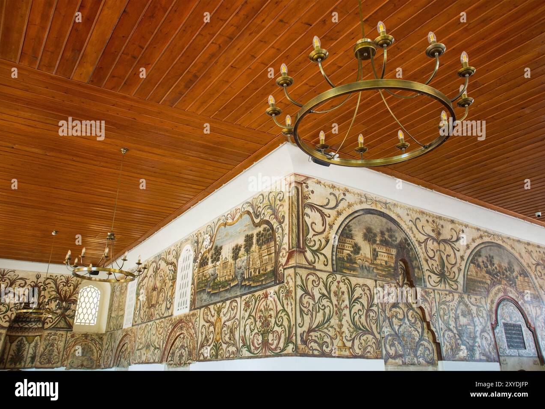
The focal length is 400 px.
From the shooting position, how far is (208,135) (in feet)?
16.2

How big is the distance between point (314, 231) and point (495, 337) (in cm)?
362

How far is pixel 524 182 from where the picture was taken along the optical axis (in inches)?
238

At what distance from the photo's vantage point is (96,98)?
4241 mm

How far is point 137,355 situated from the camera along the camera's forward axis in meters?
8.09

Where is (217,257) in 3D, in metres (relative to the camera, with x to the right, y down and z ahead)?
(-0.85, 0.82, 6.15)

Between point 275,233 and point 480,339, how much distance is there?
141 inches

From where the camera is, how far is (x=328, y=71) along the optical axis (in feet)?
12.4

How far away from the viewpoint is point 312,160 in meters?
5.06

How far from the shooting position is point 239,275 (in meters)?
5.50

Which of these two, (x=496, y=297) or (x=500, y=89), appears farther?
(x=496, y=297)

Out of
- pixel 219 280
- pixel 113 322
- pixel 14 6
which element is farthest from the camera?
pixel 113 322

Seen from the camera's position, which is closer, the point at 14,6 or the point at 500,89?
the point at 14,6

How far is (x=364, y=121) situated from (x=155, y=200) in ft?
13.2

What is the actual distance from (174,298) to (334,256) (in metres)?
3.62

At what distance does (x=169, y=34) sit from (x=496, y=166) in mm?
4709

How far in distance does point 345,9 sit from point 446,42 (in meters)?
1.01

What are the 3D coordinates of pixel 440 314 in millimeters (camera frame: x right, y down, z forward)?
(2396, 1564, 5674)

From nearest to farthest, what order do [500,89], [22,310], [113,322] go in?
[500,89] → [22,310] → [113,322]

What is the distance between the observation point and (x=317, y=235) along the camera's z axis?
16.0ft

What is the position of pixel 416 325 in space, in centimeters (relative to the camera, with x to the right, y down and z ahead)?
(195, 163, 538)

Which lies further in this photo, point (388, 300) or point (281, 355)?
point (388, 300)

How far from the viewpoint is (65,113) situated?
455 centimetres
